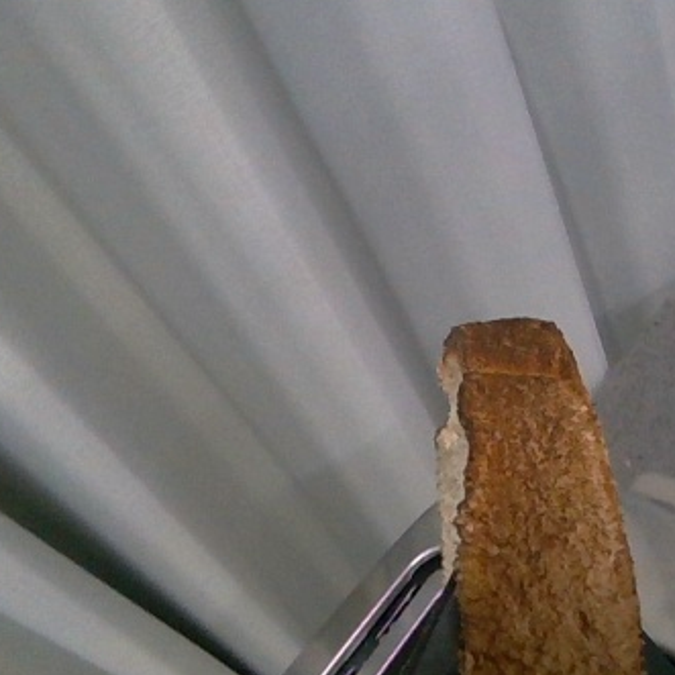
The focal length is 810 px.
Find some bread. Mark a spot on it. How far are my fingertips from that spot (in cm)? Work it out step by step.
Where the fingertips would meet: at (491, 552), depth ~ 10.0 cm
Bread: at (537, 553), depth ~ 7.6 cm
Ahead = object depth - fingertip depth = 7.6 - 10.0 = -2.4 cm
Right of the fingertips ~ 0.2 cm
Down from the fingertips ~ -0.5 cm
Total distance = sqrt(ahead**2 + right**2 + down**2) = sqrt((-2.4)**2 + 0.2**2 + (-0.5)**2) = 2.5 cm
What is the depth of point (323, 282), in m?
0.365
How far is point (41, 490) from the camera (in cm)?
31.6
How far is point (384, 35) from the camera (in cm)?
36.8
